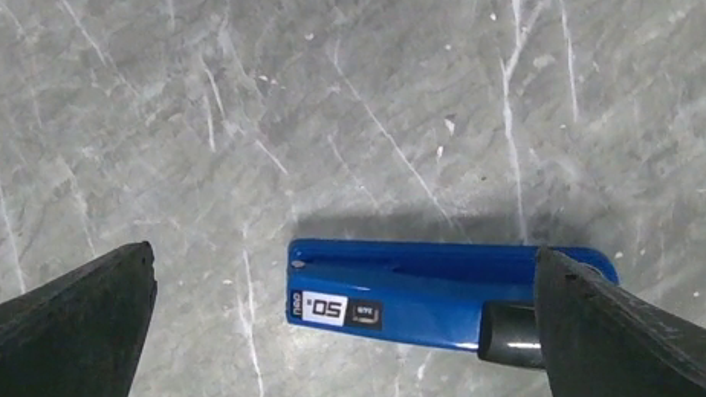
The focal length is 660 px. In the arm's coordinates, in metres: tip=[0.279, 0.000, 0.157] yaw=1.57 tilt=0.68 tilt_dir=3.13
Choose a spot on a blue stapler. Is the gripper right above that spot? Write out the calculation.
Blue stapler: at (434, 295)
Where the gripper would land: (353, 152)
Offset right in the image: about 0.034 m
Offset up in the image: about -0.050 m
Image right, in the arm's axes = (cos(yaw), sin(yaw)) = (cos(1.57), sin(1.57)) = (0.001, 1.000)
Image up, in the arm's axes = (-sin(yaw), cos(yaw)) = (-1.000, 0.001)
Move = offset right * image right + offset up * image up = 0.034 * (0.001, 1.000) + (-0.050) * (-1.000, 0.001) = (0.050, 0.034) m
Goal = tip + move = (0.279, 0.000) + (0.050, 0.034) = (0.329, 0.034) m
Distance to move = sqrt(0.050^2 + 0.034^2) = 0.060 m
Lined up (within 0.02 m)? 0.060 >= 0.02, so no
